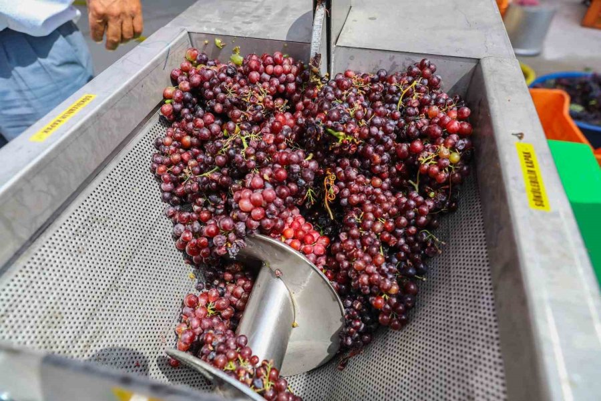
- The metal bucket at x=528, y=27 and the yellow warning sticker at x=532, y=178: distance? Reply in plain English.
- Best guess: 194.7 cm.
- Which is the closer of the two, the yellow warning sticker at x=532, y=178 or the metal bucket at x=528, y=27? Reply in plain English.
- the yellow warning sticker
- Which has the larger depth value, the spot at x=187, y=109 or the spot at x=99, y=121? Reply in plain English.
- The spot at x=187, y=109 lies farther out.
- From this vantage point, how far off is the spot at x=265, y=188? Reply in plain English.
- 63.9 cm from the camera.
